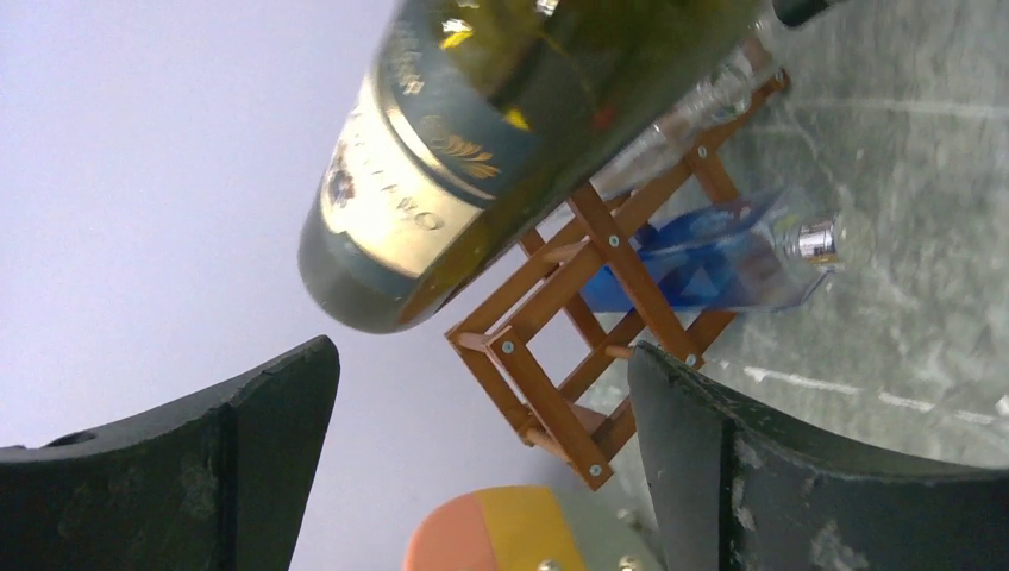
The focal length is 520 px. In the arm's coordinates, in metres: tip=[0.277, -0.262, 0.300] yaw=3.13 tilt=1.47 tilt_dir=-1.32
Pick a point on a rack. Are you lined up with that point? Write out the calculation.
Rack: at (595, 322)
Spot straight below the gripper: right of the picture
Offset right in the picture ≈ -0.258 m
Offset up in the picture ≈ 0.116 m
Picture right, in the arm's axes = (cos(yaw), sin(yaw)) = (cos(3.13), sin(3.13)) = (-1.000, 0.012)
Picture up, in the arm's axes = (-sin(yaw), cos(yaw)) = (-0.012, -1.000)
Move = offset right · picture right + offset up · picture up = -0.258 · (-1.000, 0.012) + 0.116 · (-0.012, -1.000) = (0.257, -0.119) m
Goal = tip + move = (0.277, -0.262) + (0.257, -0.119) = (0.534, -0.381) m
Distance to move = √(0.257² + (-0.119)²) = 0.283 m
Lined up (within 0.02 m)? 0.283 ≥ 0.02, so no
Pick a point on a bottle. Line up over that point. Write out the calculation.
Bottle: at (475, 155)
Spot straight below the gripper: right of the picture
Offset right in the picture ≈ 0.033 m (as if seen from straight overhead; perspective puts the point's pixel left of the landing spot)
Offset up in the picture ≈ 0.042 m
Picture right, in the arm's axes = (cos(yaw), sin(yaw)) = (cos(3.13), sin(3.13)) = (-1.000, 0.012)
Picture up, in the arm's axes = (-sin(yaw), cos(yaw)) = (-0.012, -1.000)
Move = offset right · picture right + offset up · picture up = 0.033 · (-1.000, 0.012) + 0.042 · (-0.012, -1.000) = (-0.034, -0.042) m
Goal = tip + move = (0.277, -0.262) + (-0.034, -0.042) = (0.243, -0.304) m
Distance to move = √((-0.034)² + (-0.042)²) = 0.054 m
Lined up before the move (within 0.02 m)? 0.054 ≥ 0.02, so no
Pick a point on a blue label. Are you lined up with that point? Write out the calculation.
Blue label: at (738, 256)
Spot straight below the gripper: right of the picture
Offset right in the picture ≈ -0.081 m
Offset up in the picture ≈ 0.103 m
Picture right, in the arm's axes = (cos(yaw), sin(yaw)) = (cos(3.13), sin(3.13)) = (-1.000, 0.012)
Picture up, in the arm's axes = (-sin(yaw), cos(yaw)) = (-0.012, -1.000)
Move = offset right · picture right + offset up · picture up = -0.081 · (-1.000, 0.012) + 0.103 · (-0.012, -1.000) = (0.080, -0.104) m
Goal = tip + move = (0.277, -0.262) + (0.080, -0.104) = (0.357, -0.366) m
Distance to move = √(0.080² + (-0.104)²) = 0.131 m
Lined up (within 0.02 m)? 0.131 ≥ 0.02, so no
